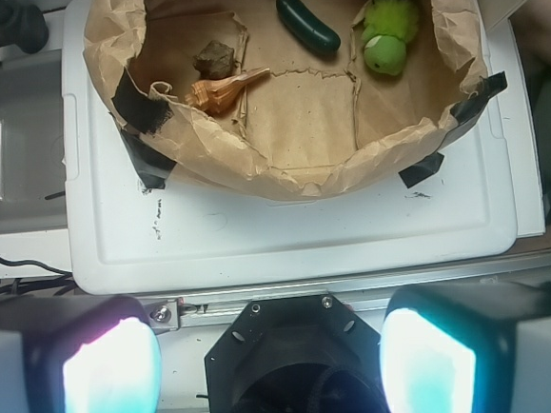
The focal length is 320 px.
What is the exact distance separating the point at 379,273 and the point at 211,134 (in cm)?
20.5

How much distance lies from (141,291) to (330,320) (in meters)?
0.169

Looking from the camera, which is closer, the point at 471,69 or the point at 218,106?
the point at 471,69

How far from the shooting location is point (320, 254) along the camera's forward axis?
0.928 feet

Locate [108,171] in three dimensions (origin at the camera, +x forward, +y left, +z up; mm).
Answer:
(279, 155, 32)

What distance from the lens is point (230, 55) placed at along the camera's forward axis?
267mm

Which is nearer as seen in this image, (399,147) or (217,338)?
(399,147)

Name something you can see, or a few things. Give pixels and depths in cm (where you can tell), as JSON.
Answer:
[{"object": "fuzzy lime-green plush animal", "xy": [388, 32], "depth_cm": 25.8}, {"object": "crumpled brown paper basket", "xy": [283, 177]}]

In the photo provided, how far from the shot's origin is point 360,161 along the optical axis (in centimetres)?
15.8

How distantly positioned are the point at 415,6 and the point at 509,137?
0.156m

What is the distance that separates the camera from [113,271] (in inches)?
10.78

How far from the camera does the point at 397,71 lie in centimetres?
27.6

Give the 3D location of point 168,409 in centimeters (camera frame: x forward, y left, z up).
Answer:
(27.1, 9.6, -18.5)

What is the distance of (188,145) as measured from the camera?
165mm

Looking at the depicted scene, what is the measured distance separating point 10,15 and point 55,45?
0.048m

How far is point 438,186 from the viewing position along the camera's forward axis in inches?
11.49

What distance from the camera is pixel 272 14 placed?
0.293m
